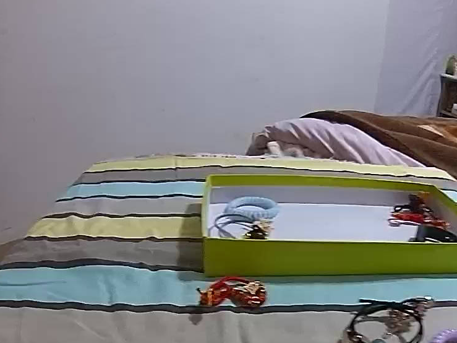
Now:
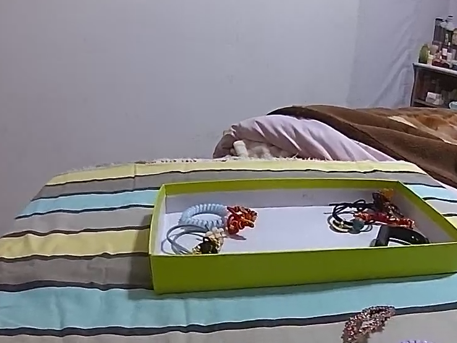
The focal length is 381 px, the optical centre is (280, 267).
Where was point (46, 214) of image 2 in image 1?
[88, 198]
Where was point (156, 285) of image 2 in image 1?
[207, 268]
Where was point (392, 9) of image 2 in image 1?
[421, 20]
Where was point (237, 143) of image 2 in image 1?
[271, 144]
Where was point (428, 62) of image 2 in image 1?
[455, 73]
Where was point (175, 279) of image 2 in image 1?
[225, 263]
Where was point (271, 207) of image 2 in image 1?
[313, 203]
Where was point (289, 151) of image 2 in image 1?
[323, 153]
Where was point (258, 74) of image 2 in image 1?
[288, 78]
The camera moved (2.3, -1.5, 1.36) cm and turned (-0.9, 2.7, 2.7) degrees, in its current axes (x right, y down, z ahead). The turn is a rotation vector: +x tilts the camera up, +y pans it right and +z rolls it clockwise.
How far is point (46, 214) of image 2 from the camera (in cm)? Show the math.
In image 1: (88, 198)
Lens distortion: too large to triangulate
Depth by eye ≈ 38.6 cm
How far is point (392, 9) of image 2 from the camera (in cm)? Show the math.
In image 1: (421, 20)
Lens distortion: too large to triangulate
Depth by eye ≈ 182.5 cm
